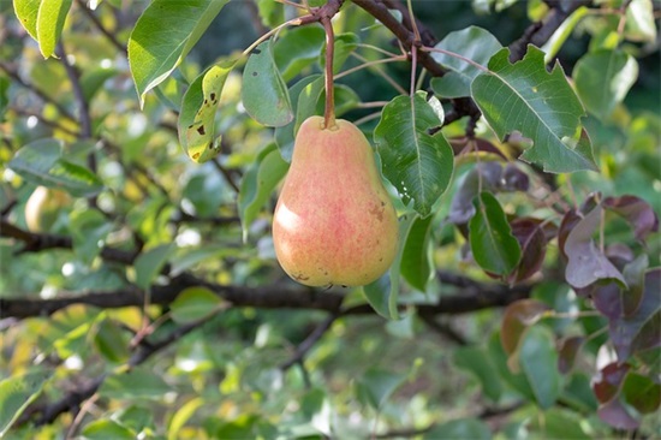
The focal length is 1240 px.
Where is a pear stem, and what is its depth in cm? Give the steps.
Position in the image: (329, 75)
Opposite edges: (327, 16), (329, 129)
Span in the image = sqrt((329 - 327)^2 + (129 - 16)^2) = 113 px
Real span ≈ 6.1 cm
Depth = focal length * real span / span in the image = 1240 * 6.1 / 113 = 66.9 cm
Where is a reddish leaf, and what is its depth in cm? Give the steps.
Position in the image: (588, 254)
Opposite edges: (583, 218), (591, 283)
Span in the image = sqrt((591 - 583)^2 + (283 - 218)^2) = 65 px
Real span ≈ 4.0 cm
Depth = focal length * real span / span in the image = 1240 * 4.0 / 65 = 76.3 cm
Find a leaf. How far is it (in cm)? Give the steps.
Position in the image: (535, 111)
Opposite edges: (489, 61), (589, 168)
Span in the image = sqrt((589 - 489)^2 + (168 - 61)^2) = 146 px
Real span ≈ 8.0 cm
Depth = focal length * real span / span in the image = 1240 * 8.0 / 146 = 67.9 cm
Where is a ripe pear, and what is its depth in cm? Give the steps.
Position in the image: (334, 209)
Opposite edges: (322, 118), (339, 284)
Span in the image = sqrt((339 - 322)^2 + (284 - 118)^2) = 167 px
Real span ≈ 8.7 cm
Depth = focal length * real span / span in the image = 1240 * 8.7 / 167 = 64.6 cm
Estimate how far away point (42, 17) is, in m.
0.651
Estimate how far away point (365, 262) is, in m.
0.640
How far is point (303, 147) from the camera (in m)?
0.671
